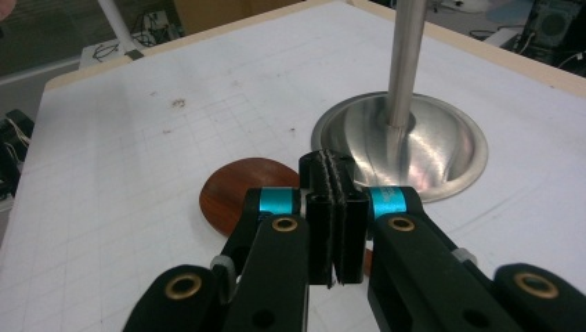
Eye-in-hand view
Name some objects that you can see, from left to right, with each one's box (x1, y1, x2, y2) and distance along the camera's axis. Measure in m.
- silver metal stand: [98, 0, 137, 54], 1.944 m
- brown wooden spoon: [199, 158, 372, 275], 0.229 m
- silver metal stand: [311, 0, 488, 202], 0.262 m
- black computer tower: [516, 0, 586, 76], 1.211 m

